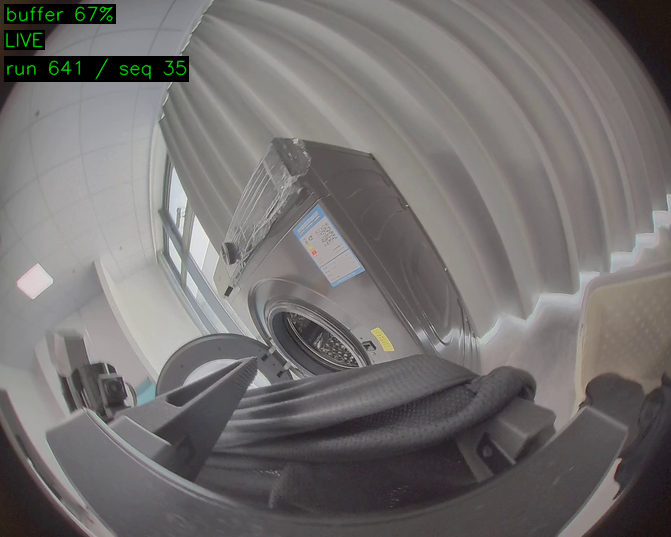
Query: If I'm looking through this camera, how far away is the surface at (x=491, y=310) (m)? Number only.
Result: 0.578
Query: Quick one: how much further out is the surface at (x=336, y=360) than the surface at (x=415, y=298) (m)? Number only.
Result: 0.279
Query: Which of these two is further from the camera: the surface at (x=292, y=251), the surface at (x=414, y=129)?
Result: surface at (x=414, y=129)
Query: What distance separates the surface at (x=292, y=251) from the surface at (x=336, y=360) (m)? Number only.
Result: 0.447
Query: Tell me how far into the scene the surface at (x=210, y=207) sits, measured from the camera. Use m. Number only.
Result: 1.055
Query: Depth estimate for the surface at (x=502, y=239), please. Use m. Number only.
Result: 0.440
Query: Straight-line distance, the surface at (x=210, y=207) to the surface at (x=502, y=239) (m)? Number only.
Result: 1.540
